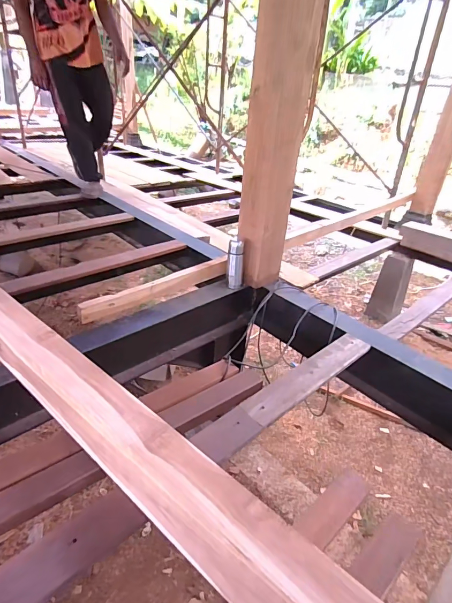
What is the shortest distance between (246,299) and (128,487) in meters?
1.121

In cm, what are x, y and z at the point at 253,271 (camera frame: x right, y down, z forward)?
(11.1, -12.4, 148.1)

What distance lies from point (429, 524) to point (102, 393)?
174.8cm

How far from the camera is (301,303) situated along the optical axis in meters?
1.452

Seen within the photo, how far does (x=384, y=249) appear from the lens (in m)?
2.495

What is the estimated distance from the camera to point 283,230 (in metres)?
1.472

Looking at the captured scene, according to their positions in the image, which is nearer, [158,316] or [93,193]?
[158,316]

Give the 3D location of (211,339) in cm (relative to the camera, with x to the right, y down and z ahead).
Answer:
(-6.3, 16.4, 155.0)

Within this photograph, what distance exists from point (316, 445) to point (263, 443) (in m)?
0.310

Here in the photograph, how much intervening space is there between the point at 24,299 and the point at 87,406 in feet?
3.258

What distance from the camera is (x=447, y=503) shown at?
1772 mm

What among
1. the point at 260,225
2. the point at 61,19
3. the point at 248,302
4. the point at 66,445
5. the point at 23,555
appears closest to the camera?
the point at 23,555

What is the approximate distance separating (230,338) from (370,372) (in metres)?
0.600

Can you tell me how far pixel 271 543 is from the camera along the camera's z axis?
0.506 m

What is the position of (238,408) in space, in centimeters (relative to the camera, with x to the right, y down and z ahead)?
(3.2, 27.5, 92.8)

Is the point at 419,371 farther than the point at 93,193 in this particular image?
No

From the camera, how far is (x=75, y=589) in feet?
4.428

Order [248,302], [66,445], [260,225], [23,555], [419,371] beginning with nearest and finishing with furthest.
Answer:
1. [23,555]
2. [66,445]
3. [419,371]
4. [260,225]
5. [248,302]

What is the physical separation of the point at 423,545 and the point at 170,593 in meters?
1.101

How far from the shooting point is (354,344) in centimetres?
123.7

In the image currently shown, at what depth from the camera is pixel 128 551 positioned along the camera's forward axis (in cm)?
148.4

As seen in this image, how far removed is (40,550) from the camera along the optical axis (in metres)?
0.624

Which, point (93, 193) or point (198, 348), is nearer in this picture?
point (198, 348)
